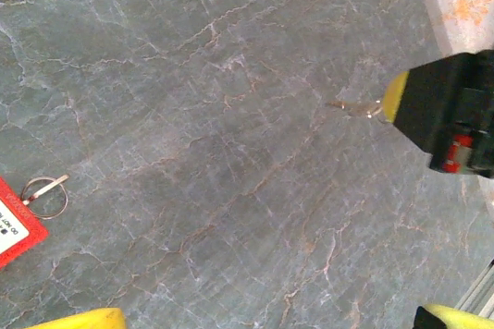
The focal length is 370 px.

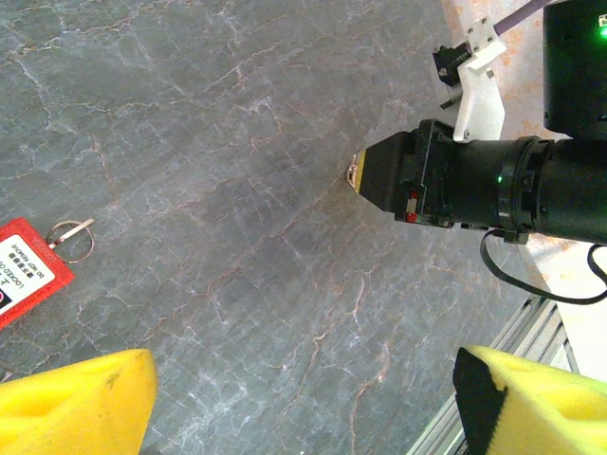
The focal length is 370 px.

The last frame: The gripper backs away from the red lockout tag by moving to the right.
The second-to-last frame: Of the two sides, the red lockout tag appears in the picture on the left.
